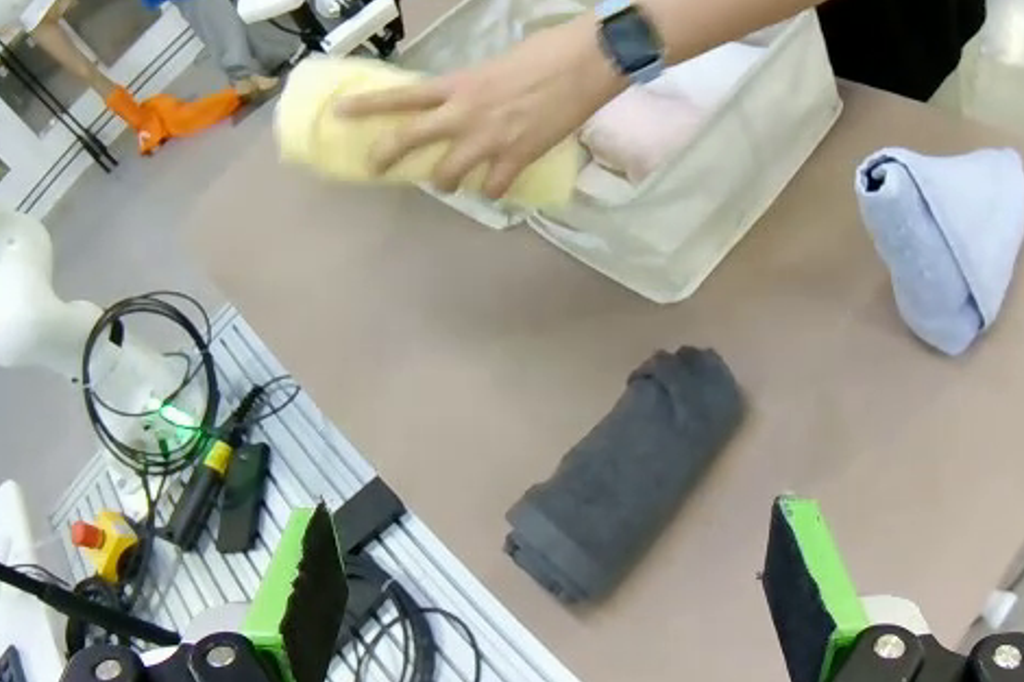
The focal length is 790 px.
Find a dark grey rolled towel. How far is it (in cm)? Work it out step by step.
Location: (626, 476)
Edges: (534, 581), (727, 364)
Size in the image = sqrt((727 - 534)**2 + (581 - 364)**2) = 290 px
Real size ~ 20.9 cm
Distance = focal length * real size / size in the image = 790 * 20.9 / 290 = 56.9 cm
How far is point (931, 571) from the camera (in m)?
0.47
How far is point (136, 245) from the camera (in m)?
3.10
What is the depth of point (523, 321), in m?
0.75
